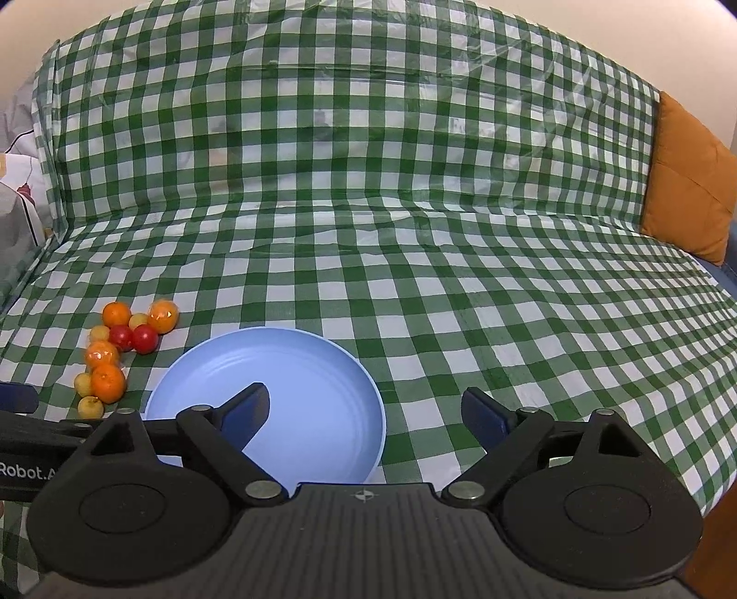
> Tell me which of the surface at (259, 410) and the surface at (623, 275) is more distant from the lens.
the surface at (623, 275)
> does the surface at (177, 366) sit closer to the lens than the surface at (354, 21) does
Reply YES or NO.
YES
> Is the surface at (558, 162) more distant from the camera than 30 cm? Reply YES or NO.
YES
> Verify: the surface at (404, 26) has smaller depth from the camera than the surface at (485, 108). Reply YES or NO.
YES
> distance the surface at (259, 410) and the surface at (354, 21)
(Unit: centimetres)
62.1 cm
